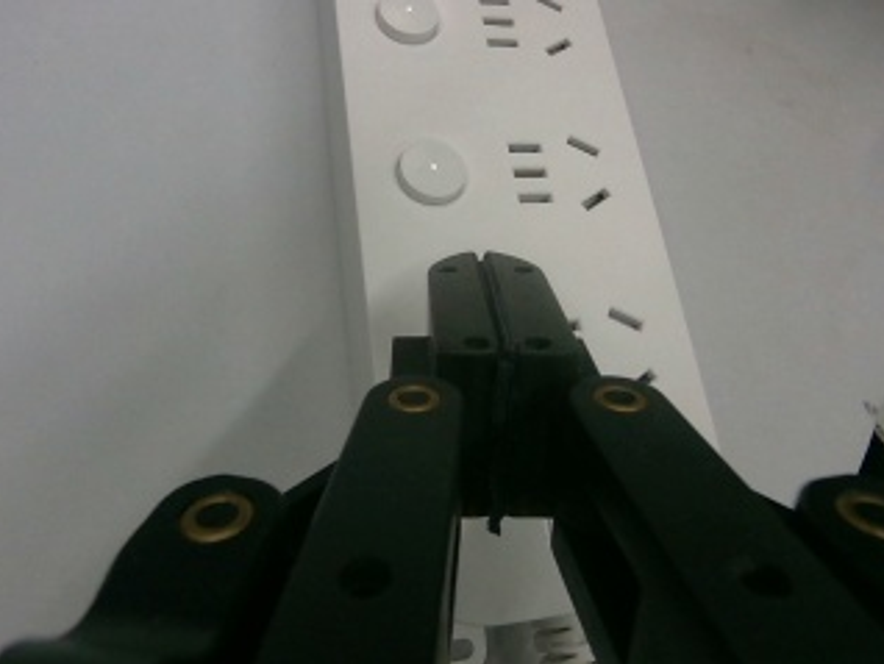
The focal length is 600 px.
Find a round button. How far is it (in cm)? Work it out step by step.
Position in the image: (429, 168)
Edges: (398, 172), (465, 172)
Size in the image = 465 - 398 = 67 px
Physical size ≈ 1.4 cm
Depth = focal length * physical size / size in the image = 600 * 1.4 / 67 = 12.5 cm
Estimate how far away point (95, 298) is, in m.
0.136
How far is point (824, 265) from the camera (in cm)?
17.8
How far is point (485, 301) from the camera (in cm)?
9.4
